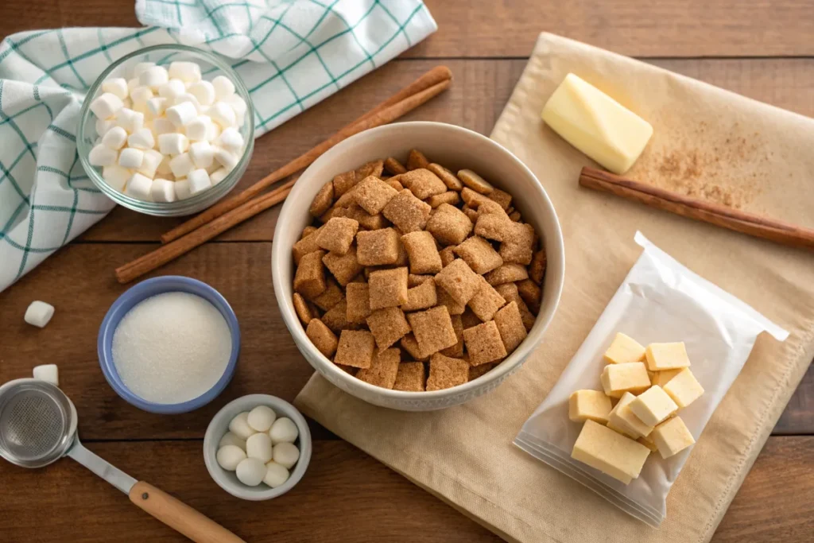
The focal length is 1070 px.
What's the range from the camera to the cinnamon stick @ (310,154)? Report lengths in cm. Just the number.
64.5

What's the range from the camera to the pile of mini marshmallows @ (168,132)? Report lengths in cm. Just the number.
62.0

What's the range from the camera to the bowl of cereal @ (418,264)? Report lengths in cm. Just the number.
53.1

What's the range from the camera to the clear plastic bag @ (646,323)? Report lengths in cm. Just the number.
60.8

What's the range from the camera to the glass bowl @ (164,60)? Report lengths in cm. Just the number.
66.7

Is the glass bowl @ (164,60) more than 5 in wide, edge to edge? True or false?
false

